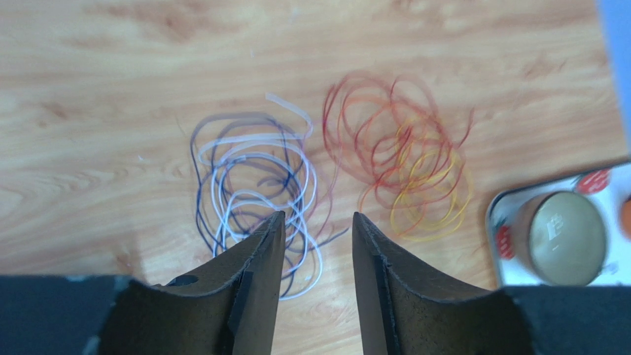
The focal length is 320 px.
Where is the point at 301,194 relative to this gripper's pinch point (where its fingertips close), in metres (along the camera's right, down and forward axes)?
(-0.022, -0.002, 0.252)

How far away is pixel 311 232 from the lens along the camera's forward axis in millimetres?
402

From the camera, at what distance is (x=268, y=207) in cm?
39.2

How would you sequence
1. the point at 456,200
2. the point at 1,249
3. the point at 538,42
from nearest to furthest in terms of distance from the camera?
the point at 1,249
the point at 456,200
the point at 538,42

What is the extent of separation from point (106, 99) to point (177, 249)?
0.615 ft

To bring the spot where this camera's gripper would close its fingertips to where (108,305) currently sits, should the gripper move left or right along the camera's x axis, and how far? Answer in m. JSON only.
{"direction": "left", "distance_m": 0.020}

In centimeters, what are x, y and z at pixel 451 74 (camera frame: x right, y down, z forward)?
(19.2, -15.4, 46.3)

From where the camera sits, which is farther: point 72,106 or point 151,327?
point 72,106

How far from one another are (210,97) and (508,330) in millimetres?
399

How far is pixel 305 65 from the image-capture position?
0.413 m

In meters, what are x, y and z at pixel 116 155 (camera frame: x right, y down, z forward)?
(-0.229, -0.028, 0.357)

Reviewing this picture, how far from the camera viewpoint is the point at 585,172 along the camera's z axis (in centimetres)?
49.9

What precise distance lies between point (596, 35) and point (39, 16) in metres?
0.795

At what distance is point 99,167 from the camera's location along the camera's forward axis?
0.352m

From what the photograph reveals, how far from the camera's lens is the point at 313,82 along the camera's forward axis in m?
0.414

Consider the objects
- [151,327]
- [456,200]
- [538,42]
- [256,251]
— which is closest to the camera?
[151,327]

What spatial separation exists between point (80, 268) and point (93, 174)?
0.102m

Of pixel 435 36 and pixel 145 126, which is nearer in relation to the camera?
pixel 145 126

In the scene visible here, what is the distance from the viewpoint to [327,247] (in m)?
0.406

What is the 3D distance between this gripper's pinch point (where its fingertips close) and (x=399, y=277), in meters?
0.076

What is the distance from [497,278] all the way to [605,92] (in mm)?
373

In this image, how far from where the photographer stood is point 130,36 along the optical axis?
1.205 ft

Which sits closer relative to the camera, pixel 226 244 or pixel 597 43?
pixel 226 244

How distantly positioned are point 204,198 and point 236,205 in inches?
1.50

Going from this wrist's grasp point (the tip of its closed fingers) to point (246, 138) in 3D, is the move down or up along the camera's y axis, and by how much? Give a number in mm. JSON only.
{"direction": "up", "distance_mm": 70}

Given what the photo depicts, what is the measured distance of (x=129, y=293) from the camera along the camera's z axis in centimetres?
3.4

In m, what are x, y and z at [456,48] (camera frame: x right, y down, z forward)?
(0.200, -0.195, 0.468)
